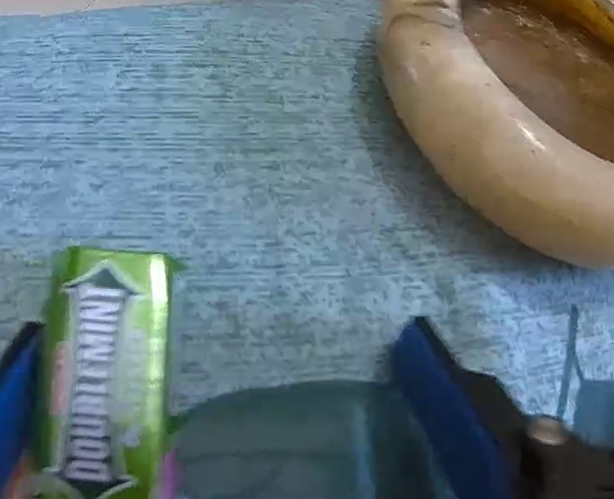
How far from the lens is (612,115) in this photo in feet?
0.532

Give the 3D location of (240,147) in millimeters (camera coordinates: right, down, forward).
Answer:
(-19, -29, 143)

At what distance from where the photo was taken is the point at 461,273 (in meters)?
0.134

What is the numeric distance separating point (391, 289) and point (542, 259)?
4.9 centimetres

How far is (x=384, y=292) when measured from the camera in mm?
129

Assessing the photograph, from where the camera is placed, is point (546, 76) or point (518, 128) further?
point (546, 76)

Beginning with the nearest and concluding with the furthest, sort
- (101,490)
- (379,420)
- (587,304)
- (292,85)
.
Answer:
(101,490) < (379,420) < (587,304) < (292,85)

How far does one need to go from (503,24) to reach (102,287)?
16.2cm

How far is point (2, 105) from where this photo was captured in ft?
0.444

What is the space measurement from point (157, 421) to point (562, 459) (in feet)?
0.246

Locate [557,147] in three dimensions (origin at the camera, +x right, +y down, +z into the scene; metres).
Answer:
(0.065, -0.024, 0.119)

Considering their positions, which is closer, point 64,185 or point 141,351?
point 141,351

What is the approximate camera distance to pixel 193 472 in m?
0.105

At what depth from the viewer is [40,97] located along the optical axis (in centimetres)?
13.9

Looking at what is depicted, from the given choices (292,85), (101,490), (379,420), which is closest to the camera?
(101,490)

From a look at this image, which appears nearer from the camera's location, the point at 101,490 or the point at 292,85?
the point at 101,490

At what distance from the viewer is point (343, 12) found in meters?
0.176

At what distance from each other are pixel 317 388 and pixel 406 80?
85 millimetres

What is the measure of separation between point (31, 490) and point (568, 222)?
0.135 metres

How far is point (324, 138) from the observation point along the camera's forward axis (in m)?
0.148

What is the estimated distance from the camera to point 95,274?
10.0 centimetres

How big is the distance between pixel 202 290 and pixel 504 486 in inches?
3.22

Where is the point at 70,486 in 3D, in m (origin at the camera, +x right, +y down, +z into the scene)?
(-0.044, 0.048, 0.086)
